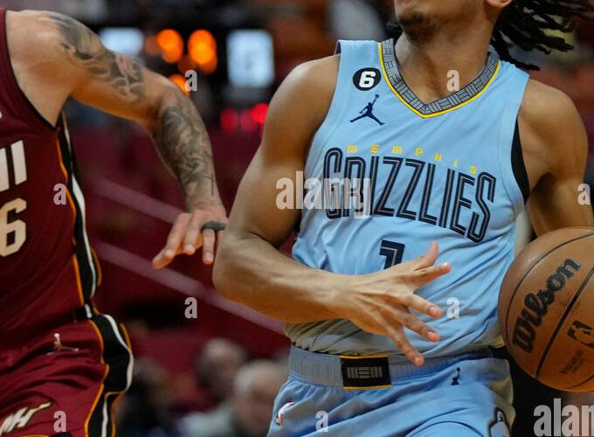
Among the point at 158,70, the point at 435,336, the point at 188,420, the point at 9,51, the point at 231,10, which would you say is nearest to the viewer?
the point at 435,336

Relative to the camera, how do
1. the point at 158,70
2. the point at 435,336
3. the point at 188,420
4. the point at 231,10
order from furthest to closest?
the point at 231,10
the point at 158,70
the point at 188,420
the point at 435,336

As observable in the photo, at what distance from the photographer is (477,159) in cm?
482

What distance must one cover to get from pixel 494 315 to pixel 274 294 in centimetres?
63

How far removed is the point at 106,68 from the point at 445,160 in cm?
117

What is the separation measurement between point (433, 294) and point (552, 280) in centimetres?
32

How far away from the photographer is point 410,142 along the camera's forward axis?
485 cm

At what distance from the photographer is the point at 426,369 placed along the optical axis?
4.71 meters

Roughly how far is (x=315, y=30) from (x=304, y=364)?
375 inches

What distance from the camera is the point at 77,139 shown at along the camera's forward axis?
11239 millimetres

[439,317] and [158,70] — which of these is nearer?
[439,317]

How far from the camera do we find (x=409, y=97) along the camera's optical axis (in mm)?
4953

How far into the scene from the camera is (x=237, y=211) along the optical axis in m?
4.93

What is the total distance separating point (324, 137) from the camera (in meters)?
4.88

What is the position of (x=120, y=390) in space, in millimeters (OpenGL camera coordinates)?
(-531, -518, -5238)

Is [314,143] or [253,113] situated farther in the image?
[253,113]

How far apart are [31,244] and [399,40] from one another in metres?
1.25

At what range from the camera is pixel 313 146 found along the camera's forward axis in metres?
4.89

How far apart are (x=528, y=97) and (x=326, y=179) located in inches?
25.0

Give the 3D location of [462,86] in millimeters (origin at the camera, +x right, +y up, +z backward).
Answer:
(475, 380, -4974)

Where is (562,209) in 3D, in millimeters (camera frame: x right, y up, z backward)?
(761, 26, -4970)

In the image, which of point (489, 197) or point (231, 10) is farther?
point (231, 10)

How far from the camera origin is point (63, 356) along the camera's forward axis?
16.7ft
